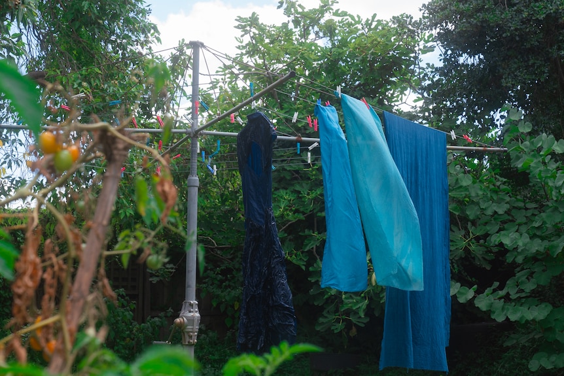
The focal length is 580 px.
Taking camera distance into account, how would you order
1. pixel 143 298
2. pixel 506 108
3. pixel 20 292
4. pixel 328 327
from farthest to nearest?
pixel 143 298 > pixel 328 327 > pixel 506 108 > pixel 20 292

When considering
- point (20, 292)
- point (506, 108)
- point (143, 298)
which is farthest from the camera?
point (143, 298)

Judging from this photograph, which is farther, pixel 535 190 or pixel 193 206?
pixel 535 190

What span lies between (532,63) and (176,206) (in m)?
5.04

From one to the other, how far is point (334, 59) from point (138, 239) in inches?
186

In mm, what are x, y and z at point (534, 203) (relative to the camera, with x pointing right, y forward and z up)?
(1829, 4188, -109)

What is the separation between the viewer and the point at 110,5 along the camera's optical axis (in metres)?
4.57

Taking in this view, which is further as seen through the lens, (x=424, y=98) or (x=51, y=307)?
(x=424, y=98)

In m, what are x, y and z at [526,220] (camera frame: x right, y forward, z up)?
(1.62, 3.83, -0.22)

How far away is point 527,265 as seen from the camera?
3797 millimetres

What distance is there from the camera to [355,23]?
5344 millimetres

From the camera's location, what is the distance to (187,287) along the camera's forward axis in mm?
3150

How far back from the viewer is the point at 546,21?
5.10m

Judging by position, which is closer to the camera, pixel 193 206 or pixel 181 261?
pixel 193 206

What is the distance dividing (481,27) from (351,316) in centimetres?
290

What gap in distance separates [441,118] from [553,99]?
0.99 meters

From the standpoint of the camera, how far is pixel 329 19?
214 inches

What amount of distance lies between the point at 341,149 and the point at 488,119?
3183 mm

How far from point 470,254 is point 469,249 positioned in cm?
38

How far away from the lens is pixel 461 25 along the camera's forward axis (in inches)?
211

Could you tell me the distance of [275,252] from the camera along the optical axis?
299 cm

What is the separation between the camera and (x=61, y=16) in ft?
15.6

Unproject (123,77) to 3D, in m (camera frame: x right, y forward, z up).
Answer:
(-1.28, 4.70, 0.90)
